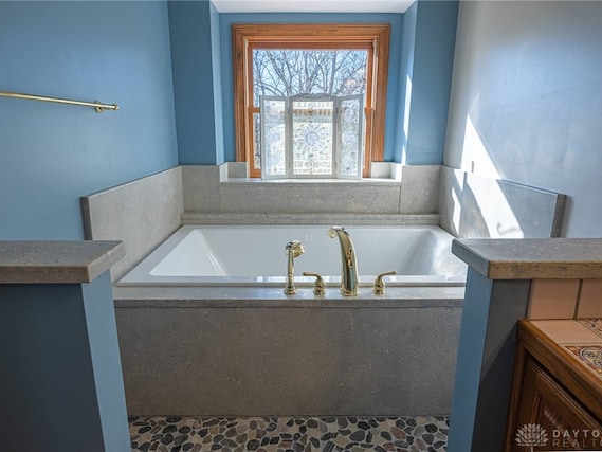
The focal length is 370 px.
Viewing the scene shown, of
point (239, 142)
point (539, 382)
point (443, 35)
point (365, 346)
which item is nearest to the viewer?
point (539, 382)

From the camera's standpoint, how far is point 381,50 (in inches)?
111

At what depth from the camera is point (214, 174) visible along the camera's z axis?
271 centimetres

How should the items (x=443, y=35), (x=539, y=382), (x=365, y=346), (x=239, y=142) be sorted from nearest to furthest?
(x=539, y=382) → (x=365, y=346) → (x=443, y=35) → (x=239, y=142)

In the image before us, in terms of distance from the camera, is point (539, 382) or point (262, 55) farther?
point (262, 55)

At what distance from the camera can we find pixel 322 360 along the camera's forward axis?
4.97 ft

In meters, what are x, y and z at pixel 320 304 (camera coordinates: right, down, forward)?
(0.07, 0.30, 1.45)

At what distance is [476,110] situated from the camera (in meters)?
2.19

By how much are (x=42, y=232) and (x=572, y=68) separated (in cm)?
198

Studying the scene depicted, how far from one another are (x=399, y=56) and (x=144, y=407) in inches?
109

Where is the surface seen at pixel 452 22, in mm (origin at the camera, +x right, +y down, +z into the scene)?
(995, -1338, 2476)

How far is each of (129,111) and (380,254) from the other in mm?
1777

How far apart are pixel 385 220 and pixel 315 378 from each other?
1493 millimetres

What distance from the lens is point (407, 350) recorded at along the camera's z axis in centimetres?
151

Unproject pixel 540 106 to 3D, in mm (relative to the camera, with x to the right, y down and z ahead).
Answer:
(1006, -504, 1589)

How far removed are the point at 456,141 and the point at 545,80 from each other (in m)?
0.94

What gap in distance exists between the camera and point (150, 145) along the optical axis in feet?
7.09

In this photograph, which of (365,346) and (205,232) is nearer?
(365,346)

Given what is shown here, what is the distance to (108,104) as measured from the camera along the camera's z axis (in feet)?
5.42

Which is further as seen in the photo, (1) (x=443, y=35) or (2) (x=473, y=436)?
(1) (x=443, y=35)

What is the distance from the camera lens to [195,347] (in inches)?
58.3

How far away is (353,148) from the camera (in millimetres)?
2868

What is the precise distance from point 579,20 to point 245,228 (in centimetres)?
202
